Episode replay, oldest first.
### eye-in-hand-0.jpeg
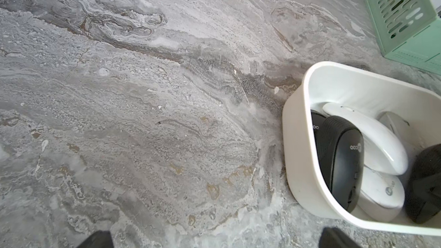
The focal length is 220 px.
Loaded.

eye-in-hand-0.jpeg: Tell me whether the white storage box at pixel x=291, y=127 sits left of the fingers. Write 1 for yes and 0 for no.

0

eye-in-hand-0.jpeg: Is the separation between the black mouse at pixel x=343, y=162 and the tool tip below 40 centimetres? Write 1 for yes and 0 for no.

1

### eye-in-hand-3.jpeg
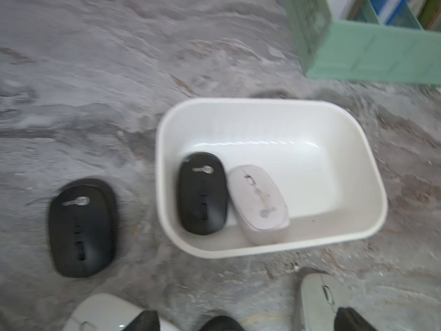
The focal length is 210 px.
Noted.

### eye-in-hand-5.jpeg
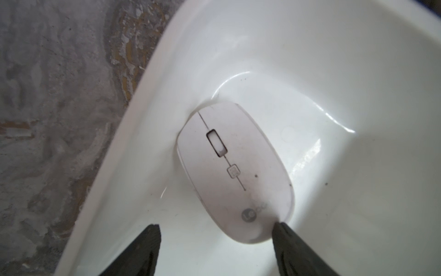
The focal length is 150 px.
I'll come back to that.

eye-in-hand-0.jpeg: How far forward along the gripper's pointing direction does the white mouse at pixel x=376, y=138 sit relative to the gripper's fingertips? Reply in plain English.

That'd be 14.3 centimetres.

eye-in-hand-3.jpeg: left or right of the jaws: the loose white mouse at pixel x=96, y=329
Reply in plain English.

Hmm, left.

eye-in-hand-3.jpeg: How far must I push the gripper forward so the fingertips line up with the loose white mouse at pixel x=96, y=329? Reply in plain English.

6.3 centimetres ahead.

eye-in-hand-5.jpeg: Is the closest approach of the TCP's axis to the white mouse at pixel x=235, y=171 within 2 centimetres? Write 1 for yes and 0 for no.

0

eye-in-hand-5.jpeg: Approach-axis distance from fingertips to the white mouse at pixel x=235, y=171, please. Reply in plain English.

Looks like 1.3 centimetres.

